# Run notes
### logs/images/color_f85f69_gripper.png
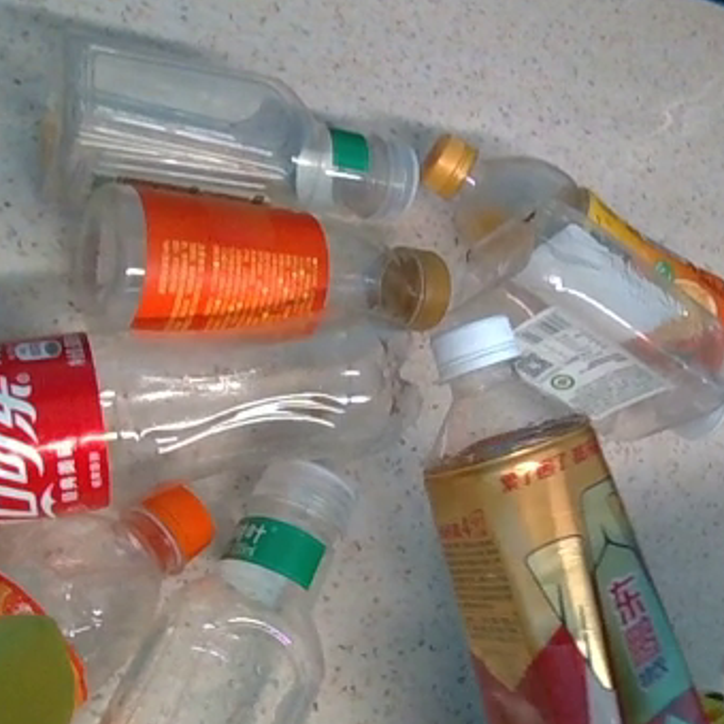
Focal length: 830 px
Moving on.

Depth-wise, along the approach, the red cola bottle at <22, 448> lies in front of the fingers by 14.2 cm.
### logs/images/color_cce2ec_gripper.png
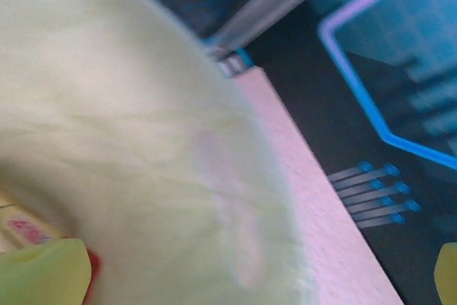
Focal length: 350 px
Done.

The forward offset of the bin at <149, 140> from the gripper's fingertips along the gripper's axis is 12.2 cm.
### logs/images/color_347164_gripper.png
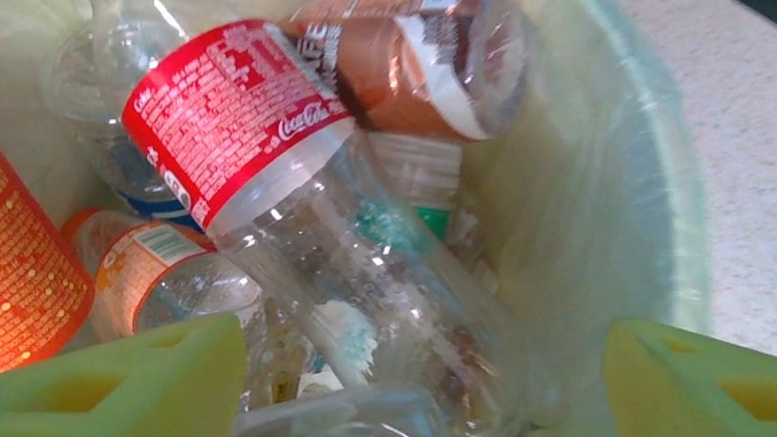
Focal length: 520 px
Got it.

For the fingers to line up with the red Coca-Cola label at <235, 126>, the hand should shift 5.6 cm to the left.
